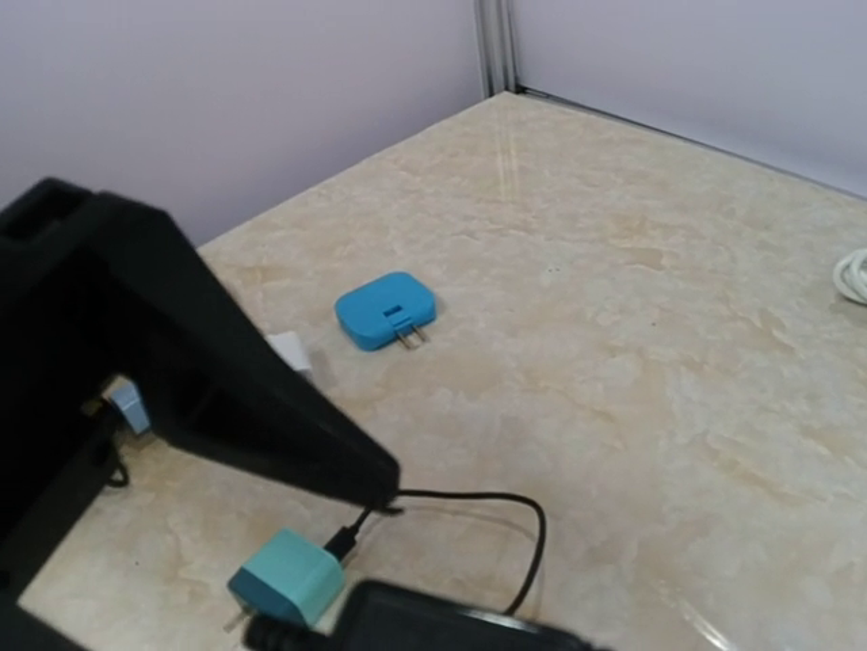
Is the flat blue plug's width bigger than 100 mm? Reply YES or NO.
NO.
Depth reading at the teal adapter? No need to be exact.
323 mm.
